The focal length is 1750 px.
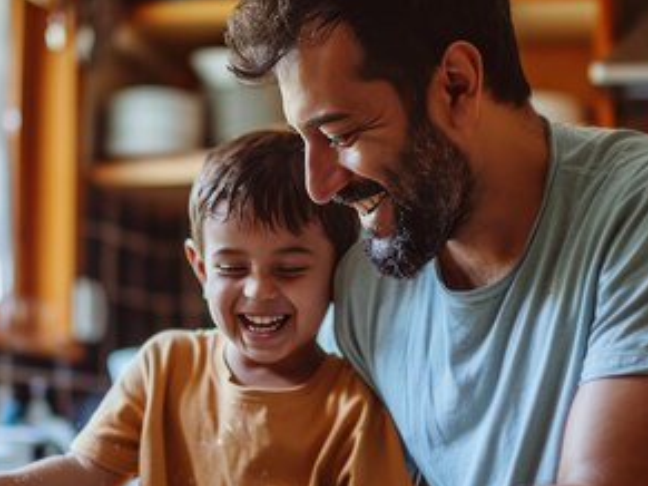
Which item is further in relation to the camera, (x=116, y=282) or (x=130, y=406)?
(x=116, y=282)

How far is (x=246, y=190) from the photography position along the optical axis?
162 centimetres

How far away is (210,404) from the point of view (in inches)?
65.9

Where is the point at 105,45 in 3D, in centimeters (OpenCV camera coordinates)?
(-41, -37, 325)

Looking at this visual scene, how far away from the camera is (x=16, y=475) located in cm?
157

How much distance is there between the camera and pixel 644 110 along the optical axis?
3110 millimetres

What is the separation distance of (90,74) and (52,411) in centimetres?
62

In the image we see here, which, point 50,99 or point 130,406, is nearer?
point 130,406

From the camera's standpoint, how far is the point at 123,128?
10.6ft

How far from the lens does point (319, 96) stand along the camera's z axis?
4.82 feet

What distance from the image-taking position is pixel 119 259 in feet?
11.1

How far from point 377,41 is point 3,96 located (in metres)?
1.74

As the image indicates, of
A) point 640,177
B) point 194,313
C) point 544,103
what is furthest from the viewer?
point 194,313

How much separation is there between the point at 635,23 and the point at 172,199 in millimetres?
965

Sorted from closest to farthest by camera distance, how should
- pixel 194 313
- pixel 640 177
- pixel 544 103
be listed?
pixel 640 177 < pixel 544 103 < pixel 194 313

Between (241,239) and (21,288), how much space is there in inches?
61.4

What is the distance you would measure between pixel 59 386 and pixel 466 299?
5.76ft

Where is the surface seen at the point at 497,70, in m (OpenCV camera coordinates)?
(0.16, -0.15, 1.57)

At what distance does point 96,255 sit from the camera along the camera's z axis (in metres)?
3.29

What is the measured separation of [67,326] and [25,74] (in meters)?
0.46

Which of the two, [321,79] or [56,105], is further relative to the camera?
[56,105]

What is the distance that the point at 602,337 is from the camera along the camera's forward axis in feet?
4.58

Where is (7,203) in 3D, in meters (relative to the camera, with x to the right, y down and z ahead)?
(-0.56, -0.07, 3.10)
